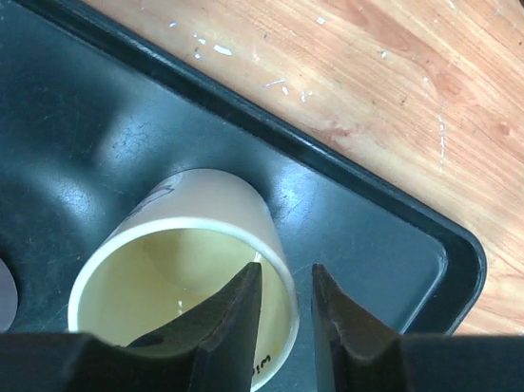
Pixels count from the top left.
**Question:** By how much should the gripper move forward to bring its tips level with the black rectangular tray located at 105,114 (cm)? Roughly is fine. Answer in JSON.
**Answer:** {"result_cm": 9}

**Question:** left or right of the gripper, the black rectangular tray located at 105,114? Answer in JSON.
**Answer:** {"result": "left"}

